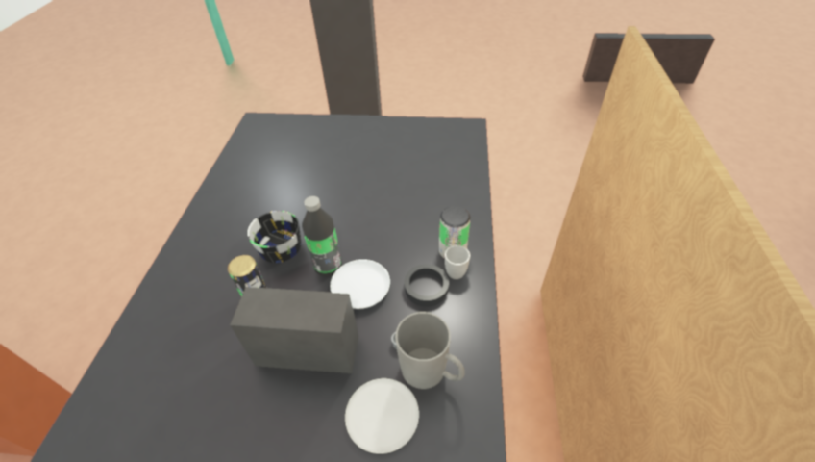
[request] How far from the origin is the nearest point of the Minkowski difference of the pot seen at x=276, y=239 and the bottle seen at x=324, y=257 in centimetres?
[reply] 5 centimetres
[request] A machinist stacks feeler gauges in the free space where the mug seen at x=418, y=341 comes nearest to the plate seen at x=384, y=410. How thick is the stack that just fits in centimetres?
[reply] 1 centimetre
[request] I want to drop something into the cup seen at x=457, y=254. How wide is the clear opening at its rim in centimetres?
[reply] 5 centimetres
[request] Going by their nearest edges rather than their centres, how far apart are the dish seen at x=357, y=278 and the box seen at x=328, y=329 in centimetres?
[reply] 6 centimetres
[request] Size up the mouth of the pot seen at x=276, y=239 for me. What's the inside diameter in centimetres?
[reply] 11 centimetres
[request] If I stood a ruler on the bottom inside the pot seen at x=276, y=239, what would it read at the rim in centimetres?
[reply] 6 centimetres
